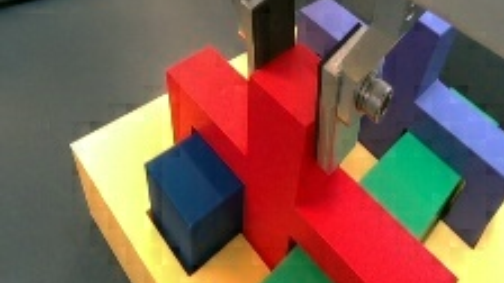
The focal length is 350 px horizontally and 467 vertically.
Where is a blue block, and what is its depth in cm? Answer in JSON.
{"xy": [196, 201], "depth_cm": 16.2}
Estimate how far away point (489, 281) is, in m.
0.20
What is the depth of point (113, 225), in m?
0.20
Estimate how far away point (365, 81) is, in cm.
10.9
